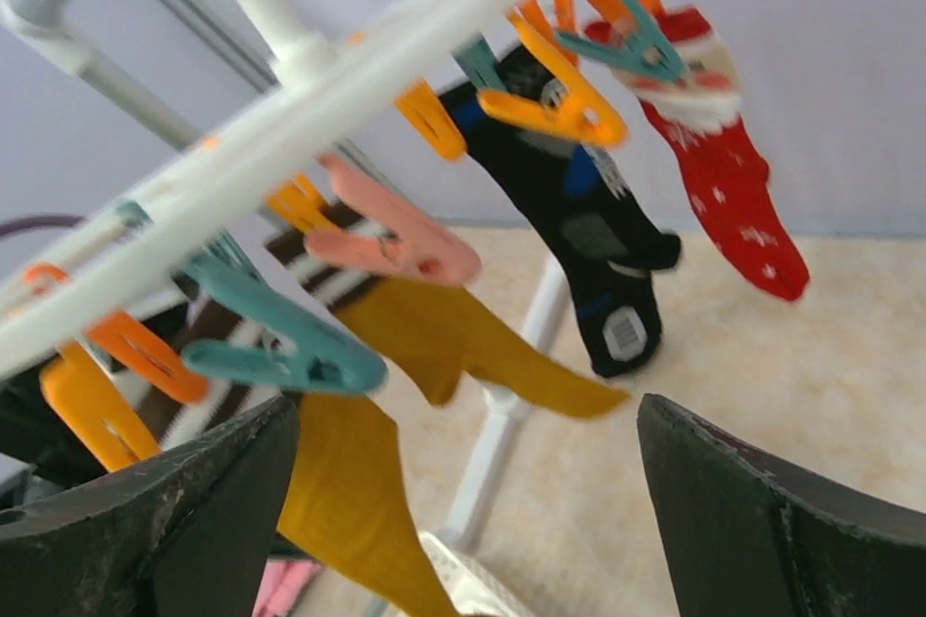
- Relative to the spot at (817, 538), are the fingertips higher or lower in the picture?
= higher
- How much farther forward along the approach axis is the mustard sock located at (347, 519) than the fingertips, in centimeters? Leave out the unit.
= 2.8
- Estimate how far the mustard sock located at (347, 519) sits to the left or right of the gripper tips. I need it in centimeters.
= left: 6.2
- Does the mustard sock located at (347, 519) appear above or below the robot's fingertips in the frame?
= below
